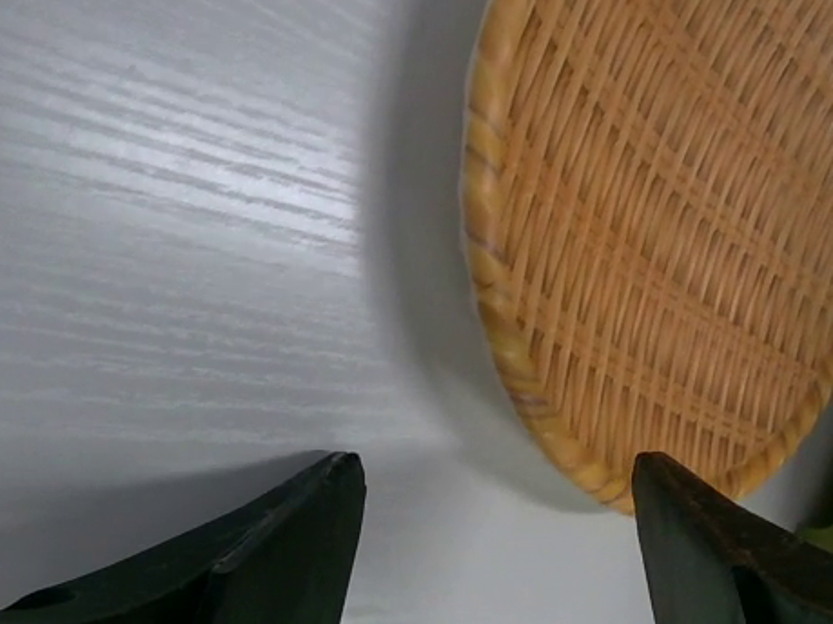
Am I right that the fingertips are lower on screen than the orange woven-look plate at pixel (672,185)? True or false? true
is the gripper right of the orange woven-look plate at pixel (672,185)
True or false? false
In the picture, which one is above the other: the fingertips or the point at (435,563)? the fingertips
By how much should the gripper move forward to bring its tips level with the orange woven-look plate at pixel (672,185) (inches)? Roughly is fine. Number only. 3
